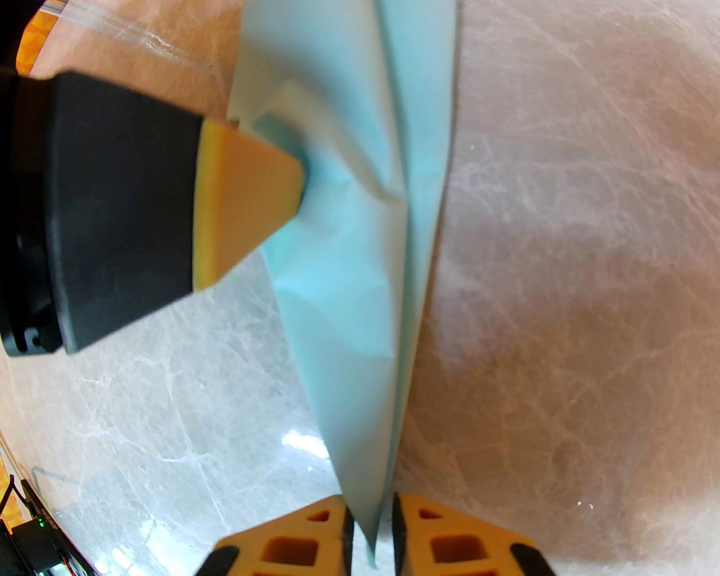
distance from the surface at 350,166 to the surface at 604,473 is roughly 10.4 centimetres
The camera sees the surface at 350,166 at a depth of 8.8 centimetres.
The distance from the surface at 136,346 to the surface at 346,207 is 11.0 centimetres.
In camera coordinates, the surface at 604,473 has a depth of 7.6 centimetres.
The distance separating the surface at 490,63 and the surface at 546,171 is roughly 3.5 centimetres.
